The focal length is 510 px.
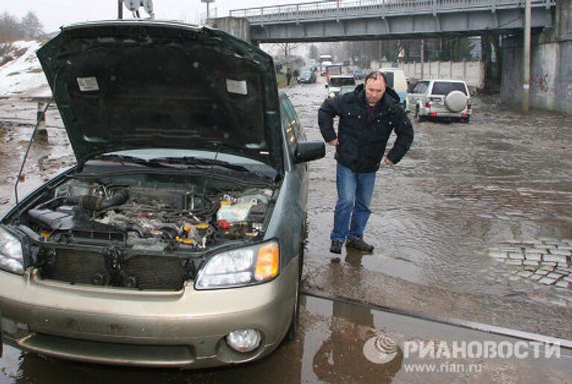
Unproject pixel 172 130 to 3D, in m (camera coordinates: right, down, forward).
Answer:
(-0.87, -0.48, 3.93)

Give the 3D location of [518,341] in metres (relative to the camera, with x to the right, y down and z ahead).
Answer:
(1.58, 1.02, 3.47)

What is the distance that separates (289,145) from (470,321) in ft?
6.29

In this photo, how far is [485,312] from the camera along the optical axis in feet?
12.9

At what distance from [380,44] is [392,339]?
7834cm

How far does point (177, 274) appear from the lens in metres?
2.70

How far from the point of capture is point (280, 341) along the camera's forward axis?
283 centimetres

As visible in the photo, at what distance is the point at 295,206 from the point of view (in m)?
3.47

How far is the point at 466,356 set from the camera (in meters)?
3.31

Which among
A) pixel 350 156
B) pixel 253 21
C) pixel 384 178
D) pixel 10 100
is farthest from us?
pixel 253 21

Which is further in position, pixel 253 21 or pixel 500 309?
pixel 253 21

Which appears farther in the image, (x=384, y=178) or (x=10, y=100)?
(x=10, y=100)

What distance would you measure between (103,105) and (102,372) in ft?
6.26

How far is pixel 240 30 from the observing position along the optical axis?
126 feet

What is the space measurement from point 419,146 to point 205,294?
1148 cm

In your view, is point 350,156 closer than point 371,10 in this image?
Yes

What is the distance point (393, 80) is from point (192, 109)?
24.5 m

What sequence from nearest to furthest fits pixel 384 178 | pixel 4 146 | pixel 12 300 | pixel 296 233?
1. pixel 12 300
2. pixel 296 233
3. pixel 384 178
4. pixel 4 146

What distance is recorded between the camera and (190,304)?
2.56 m

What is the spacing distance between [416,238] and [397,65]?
6566 cm

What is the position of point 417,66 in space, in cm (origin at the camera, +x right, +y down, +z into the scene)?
(1478, -1407, 5734)

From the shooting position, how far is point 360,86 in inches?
193

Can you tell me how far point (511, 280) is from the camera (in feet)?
15.0
